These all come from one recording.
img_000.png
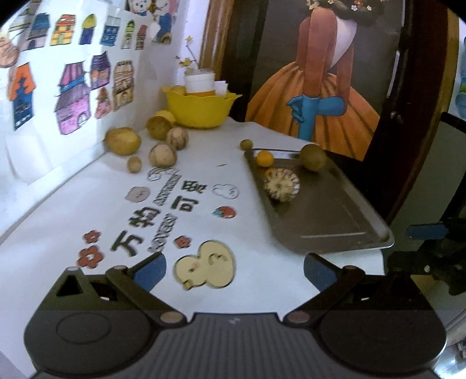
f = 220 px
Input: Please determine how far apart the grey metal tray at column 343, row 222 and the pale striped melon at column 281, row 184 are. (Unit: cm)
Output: 11.8
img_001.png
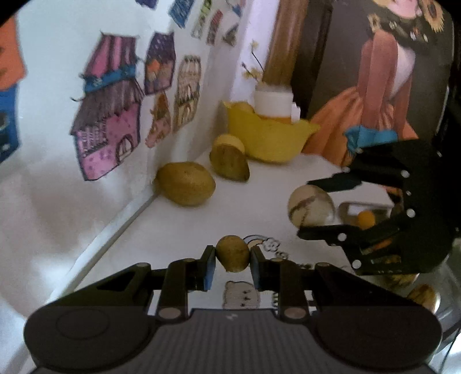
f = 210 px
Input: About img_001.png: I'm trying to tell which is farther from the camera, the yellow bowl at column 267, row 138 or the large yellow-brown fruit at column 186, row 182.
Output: yellow bowl
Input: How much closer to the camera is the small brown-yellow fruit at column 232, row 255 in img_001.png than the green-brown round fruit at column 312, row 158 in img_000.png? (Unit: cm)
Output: 28.6
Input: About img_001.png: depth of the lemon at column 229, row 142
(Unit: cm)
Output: 37.6
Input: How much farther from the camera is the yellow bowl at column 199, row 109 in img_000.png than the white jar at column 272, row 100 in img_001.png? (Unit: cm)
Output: 10.9
